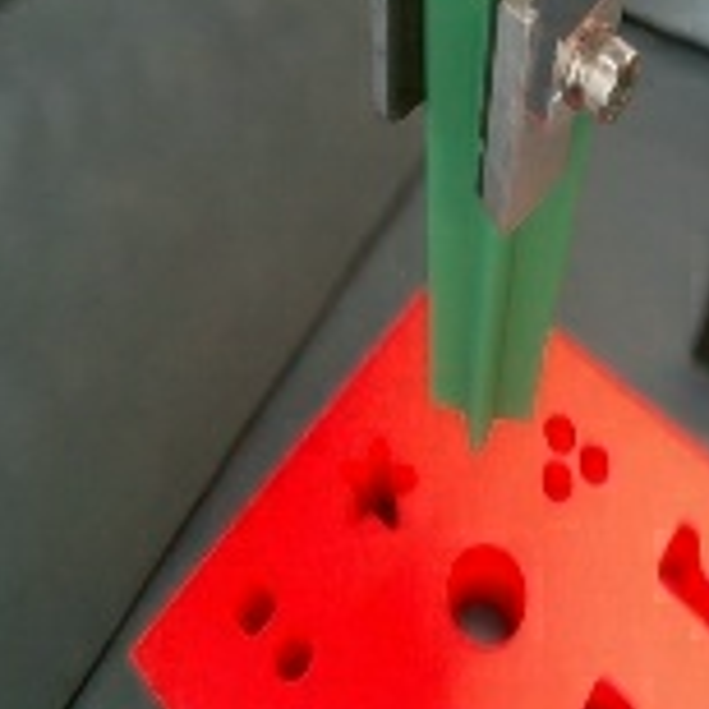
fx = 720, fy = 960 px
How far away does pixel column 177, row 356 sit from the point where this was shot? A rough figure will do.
16 in
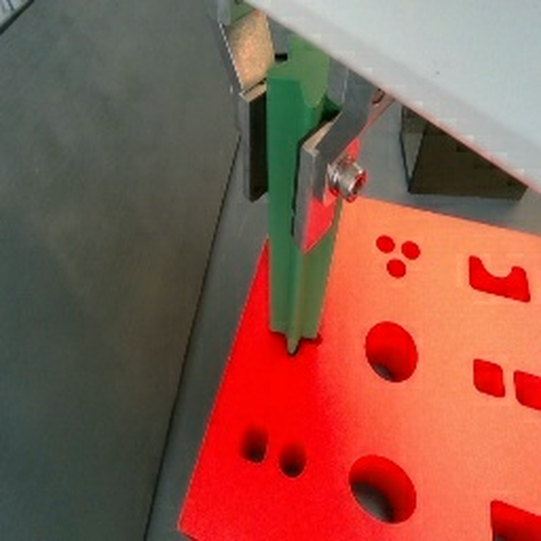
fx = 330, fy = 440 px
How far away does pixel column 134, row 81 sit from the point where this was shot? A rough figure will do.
13 in
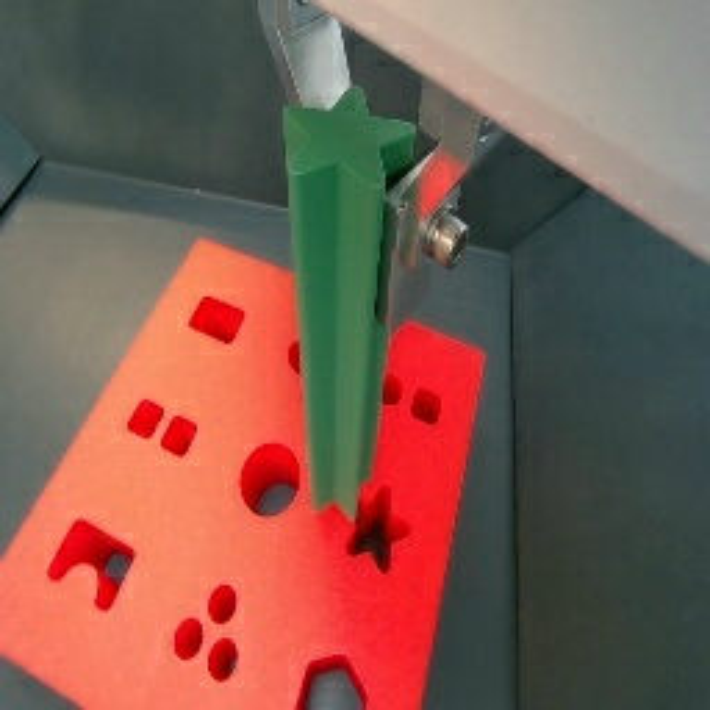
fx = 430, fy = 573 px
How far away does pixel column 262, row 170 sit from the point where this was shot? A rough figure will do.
16 in
